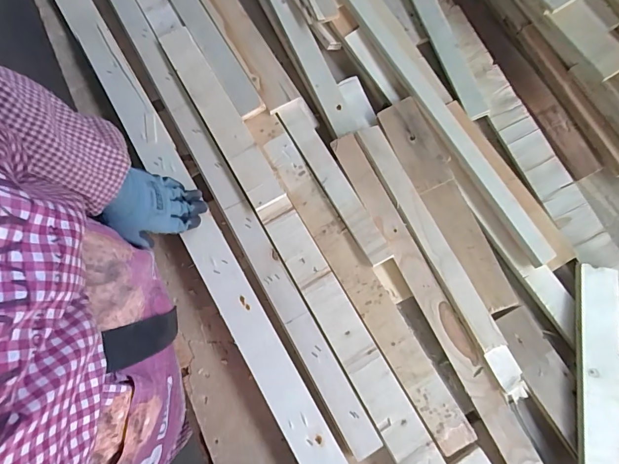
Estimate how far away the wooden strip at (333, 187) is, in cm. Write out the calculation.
Edges: (285, 103), (388, 259)
Real span ≈ 27.4 cm
Span in the image = √((388 − 285)² + (259 − 103)²) = 187 px
Focal length ≈ 380 px
Distance = focal length × real span / span in the image = 380 × 27.4 / 187 = 55.7 cm
